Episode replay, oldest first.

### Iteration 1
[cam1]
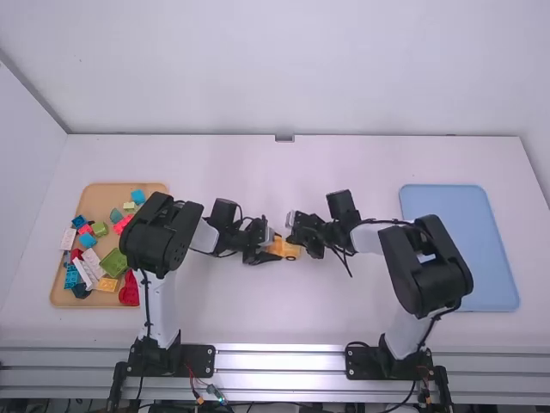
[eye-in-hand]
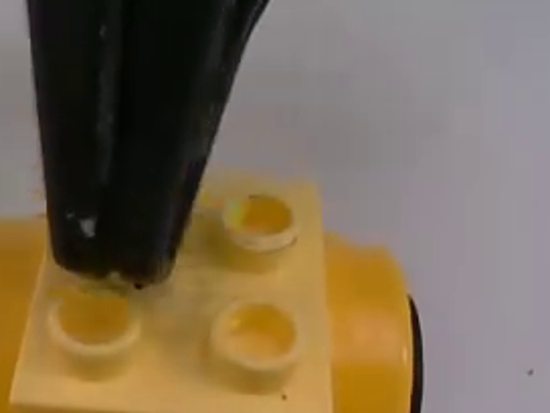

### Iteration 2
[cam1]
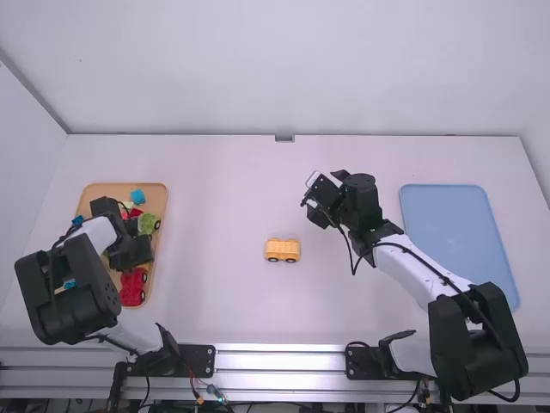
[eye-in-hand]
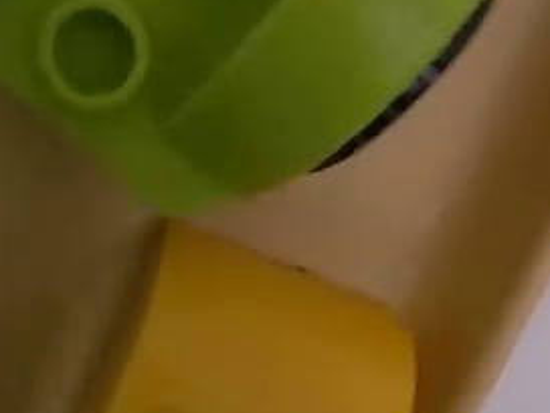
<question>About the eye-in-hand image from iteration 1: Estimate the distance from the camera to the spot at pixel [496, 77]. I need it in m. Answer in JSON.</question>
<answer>{"estimate_m": 0.192}</answer>
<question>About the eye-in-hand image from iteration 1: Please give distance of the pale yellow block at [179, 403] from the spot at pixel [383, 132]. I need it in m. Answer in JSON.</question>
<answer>{"estimate_m": 0.107}</answer>
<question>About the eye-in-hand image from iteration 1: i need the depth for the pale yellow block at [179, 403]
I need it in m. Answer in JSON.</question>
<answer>{"estimate_m": 0.076}</answer>
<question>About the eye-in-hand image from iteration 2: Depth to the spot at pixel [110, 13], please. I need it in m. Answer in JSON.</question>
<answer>{"estimate_m": 0.068}</answer>
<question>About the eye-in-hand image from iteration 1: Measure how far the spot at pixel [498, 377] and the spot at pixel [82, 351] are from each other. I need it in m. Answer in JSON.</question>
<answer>{"estimate_m": 0.079}</answer>
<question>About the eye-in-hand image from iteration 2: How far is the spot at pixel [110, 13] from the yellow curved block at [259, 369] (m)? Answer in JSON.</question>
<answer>{"estimate_m": 0.037}</answer>
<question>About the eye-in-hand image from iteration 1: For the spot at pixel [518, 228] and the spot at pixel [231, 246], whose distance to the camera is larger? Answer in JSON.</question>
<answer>{"estimate": "spot at pixel [518, 228]"}</answer>
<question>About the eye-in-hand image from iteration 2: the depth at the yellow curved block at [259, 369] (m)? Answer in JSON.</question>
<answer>{"estimate_m": 0.079}</answer>
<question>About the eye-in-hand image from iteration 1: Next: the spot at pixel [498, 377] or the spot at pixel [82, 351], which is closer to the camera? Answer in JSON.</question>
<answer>{"estimate": "spot at pixel [82, 351]"}</answer>
